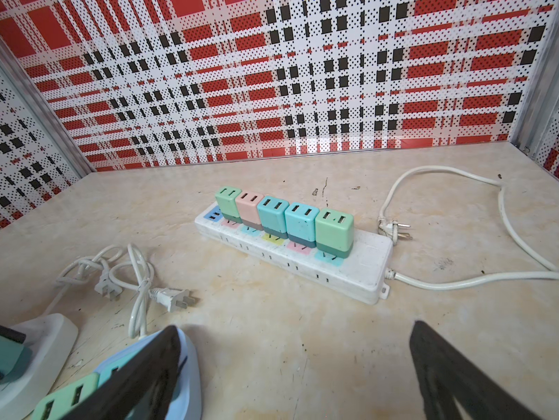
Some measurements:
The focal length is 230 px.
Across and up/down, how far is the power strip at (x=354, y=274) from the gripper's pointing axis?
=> right by 6.9 cm, down by 9.1 cm
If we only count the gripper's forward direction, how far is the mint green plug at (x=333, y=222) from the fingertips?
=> 16.4 cm
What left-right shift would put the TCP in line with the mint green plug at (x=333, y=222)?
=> right by 4.6 cm
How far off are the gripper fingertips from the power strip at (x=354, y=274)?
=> 18.0 cm
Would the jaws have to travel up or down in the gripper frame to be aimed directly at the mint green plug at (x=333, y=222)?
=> down
